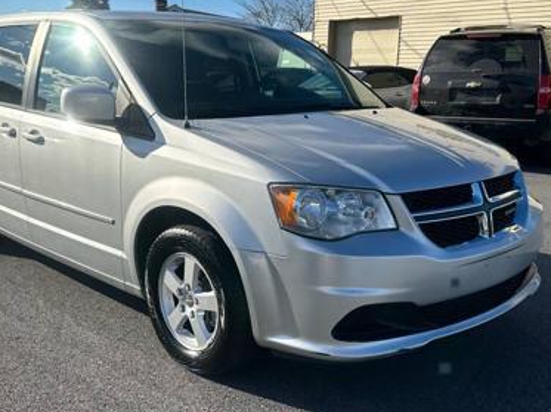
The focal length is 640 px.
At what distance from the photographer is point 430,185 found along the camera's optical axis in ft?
9.11

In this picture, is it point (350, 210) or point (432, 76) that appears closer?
point (350, 210)

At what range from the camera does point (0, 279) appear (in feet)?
14.7

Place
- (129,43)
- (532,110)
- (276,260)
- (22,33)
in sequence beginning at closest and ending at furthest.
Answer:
(276,260) < (129,43) < (22,33) < (532,110)

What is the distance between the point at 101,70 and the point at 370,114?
1.56m

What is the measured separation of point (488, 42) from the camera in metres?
8.52

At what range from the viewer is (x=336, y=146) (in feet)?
9.72

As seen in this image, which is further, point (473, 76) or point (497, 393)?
point (473, 76)

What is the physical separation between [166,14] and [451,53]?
554 cm

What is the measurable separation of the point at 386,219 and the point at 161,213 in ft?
3.68

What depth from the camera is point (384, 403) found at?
2.94 meters

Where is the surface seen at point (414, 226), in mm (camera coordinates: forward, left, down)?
(2692, -579, 85)

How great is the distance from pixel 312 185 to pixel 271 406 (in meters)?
1.05

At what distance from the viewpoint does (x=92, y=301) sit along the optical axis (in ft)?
13.4

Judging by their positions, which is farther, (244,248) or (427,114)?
(427,114)

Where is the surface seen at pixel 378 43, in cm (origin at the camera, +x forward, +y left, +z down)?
(1738, -280, -442)

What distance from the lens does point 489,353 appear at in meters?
3.41

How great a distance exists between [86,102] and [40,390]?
1.40 meters

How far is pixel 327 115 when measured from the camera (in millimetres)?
3579

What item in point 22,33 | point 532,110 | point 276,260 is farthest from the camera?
point 532,110

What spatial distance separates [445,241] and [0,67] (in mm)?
3294

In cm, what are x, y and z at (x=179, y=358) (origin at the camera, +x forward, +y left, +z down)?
(320, 48, 76)

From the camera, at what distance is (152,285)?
3234 millimetres
